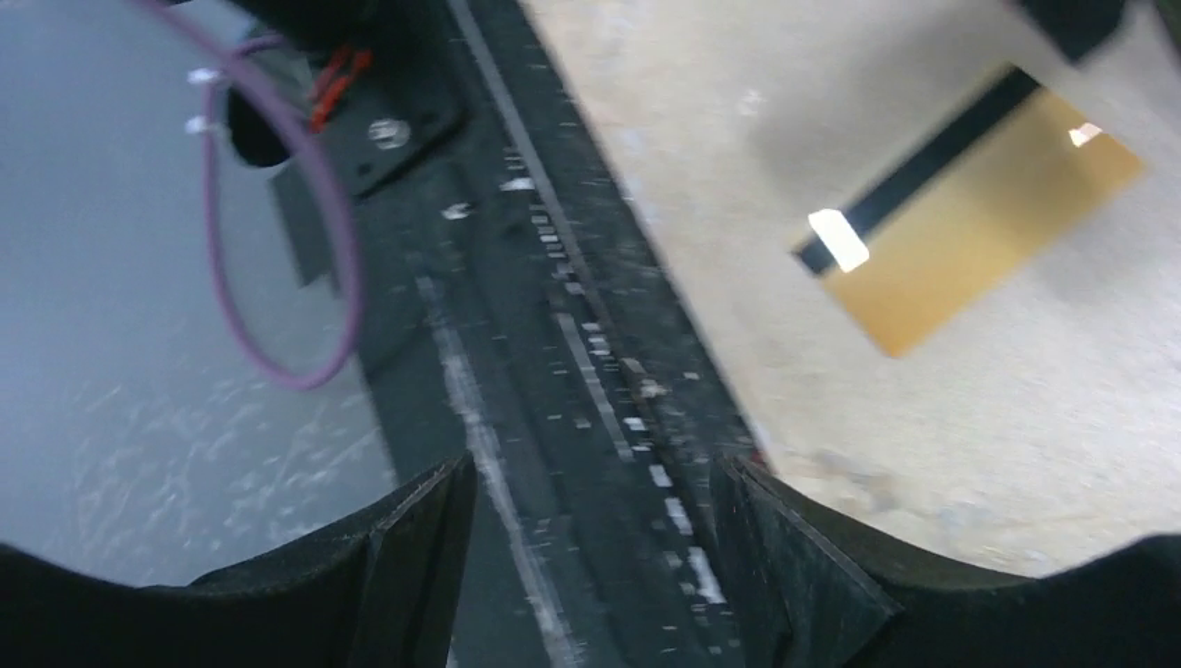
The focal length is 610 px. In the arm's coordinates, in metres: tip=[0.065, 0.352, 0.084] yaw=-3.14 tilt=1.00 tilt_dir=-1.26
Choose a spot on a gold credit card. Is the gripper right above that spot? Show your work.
Gold credit card: at (1018, 167)
Spot straight below the gripper: (684, 438)
Offset right in the image ~ 0.106 m
Offset up in the image ~ 0.082 m
Image right, in the arm's axes = (cos(yaw), sin(yaw)) = (cos(-3.14), sin(-3.14)) = (-1.000, -0.002)
Image up, in the arm's axes = (-sin(yaw), cos(yaw)) = (0.002, -1.000)
Move = offset right * image right + offset up * image up = 0.106 * (-1.000, -0.002) + 0.082 * (0.002, -1.000) = (-0.106, -0.082) m
New position = tip + move = (0.065, 0.352) + (-0.106, -0.082) = (-0.041, 0.270) m
Distance to move = sqrt((-0.106)**2 + (-0.082)**2) = 0.134 m
Lined up (within 0.02 m)? 0.134 >= 0.02, so no
